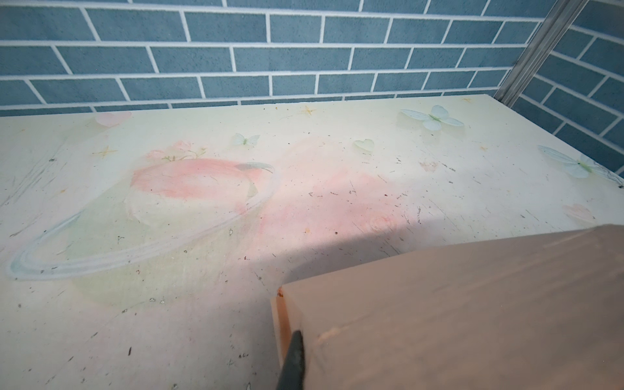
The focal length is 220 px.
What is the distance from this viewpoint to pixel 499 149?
1.265 feet

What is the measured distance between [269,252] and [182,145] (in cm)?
22.8

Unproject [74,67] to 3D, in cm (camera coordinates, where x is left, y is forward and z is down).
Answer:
(35.6, 34.1, -21.4)

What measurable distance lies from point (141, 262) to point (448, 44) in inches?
24.65

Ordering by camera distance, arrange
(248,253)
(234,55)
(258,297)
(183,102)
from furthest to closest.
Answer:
(183,102) → (234,55) → (248,253) → (258,297)

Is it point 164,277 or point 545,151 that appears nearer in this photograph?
point 164,277

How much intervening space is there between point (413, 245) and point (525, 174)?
0.866 feet

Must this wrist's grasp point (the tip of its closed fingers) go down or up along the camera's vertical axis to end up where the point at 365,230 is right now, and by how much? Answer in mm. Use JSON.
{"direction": "up", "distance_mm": 31}

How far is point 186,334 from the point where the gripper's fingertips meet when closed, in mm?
135

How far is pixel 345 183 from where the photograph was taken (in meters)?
0.306

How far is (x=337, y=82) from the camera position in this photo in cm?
45.0

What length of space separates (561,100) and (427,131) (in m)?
0.340

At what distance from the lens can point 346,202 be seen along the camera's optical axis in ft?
0.929

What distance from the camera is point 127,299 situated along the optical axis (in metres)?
0.194

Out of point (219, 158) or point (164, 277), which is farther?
point (219, 158)

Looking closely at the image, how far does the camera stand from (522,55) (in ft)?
1.648

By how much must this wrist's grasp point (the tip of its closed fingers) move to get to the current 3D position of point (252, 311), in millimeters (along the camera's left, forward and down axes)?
(44, 100, 30)

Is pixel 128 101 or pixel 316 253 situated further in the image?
pixel 128 101

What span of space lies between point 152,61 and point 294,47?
236mm

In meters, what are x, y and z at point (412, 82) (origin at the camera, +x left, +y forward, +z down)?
(-0.242, 0.487, -0.271)

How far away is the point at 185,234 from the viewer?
0.784ft

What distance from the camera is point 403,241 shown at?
249 mm

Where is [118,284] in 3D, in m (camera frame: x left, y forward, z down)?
(0.171, 0.202, 0.061)

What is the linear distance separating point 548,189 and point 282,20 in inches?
18.81

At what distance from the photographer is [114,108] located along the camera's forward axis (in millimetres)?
394

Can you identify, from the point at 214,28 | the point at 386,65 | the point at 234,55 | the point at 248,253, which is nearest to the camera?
the point at 248,253

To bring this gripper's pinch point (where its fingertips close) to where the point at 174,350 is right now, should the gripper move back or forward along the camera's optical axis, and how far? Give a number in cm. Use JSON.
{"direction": "forward", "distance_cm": 7.9}
